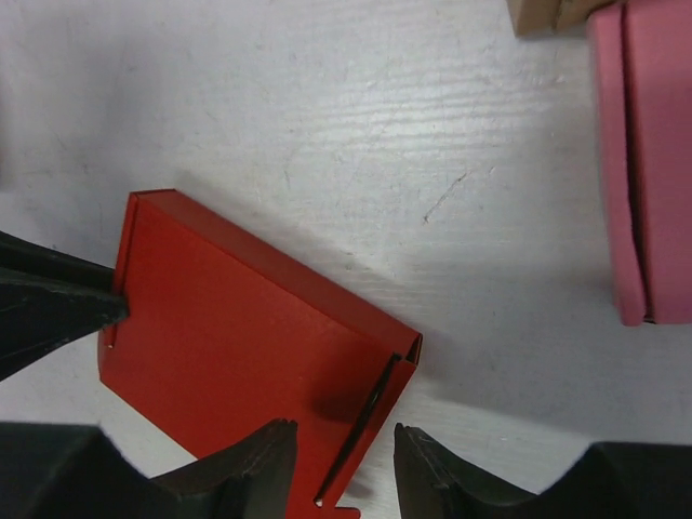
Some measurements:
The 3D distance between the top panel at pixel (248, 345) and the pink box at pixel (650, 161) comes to 135 millimetres.
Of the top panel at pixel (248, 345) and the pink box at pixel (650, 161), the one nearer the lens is the pink box.
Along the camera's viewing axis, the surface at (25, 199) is 224 millimetres out.
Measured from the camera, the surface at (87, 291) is 171 millimetres away.
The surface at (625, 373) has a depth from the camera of 133 millimetres.
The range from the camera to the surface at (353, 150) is 149 millimetres.
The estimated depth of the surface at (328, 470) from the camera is 161 millimetres.
